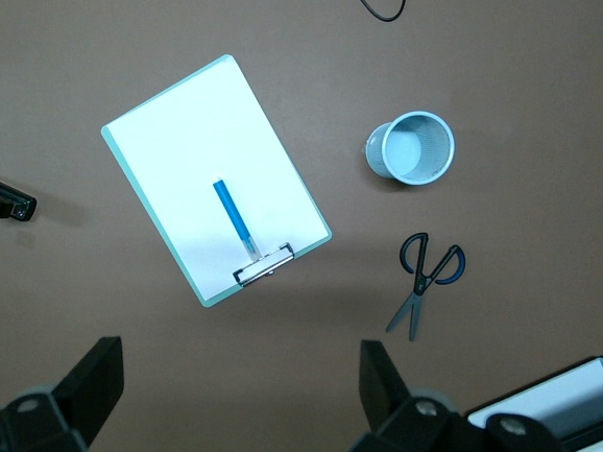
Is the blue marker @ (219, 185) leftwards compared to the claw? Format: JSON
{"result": true}

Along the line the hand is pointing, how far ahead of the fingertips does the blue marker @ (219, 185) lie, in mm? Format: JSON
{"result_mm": 426}

